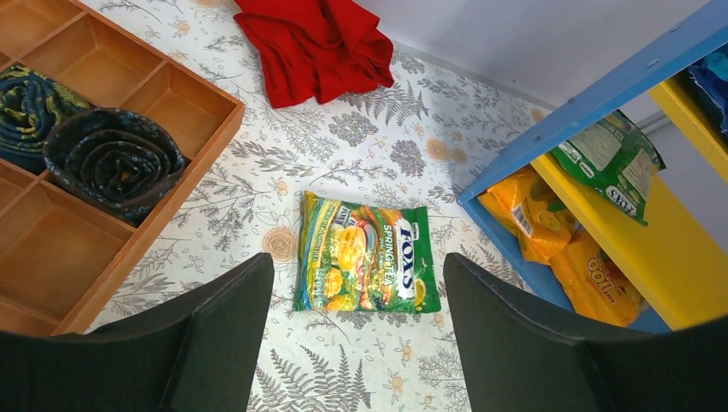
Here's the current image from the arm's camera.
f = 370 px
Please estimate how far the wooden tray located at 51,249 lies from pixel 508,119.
0.674 metres
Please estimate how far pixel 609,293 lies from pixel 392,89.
0.428 metres
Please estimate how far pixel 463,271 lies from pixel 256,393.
0.299 metres
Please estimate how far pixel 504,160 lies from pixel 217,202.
0.373 metres
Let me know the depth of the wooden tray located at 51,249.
0.316 metres
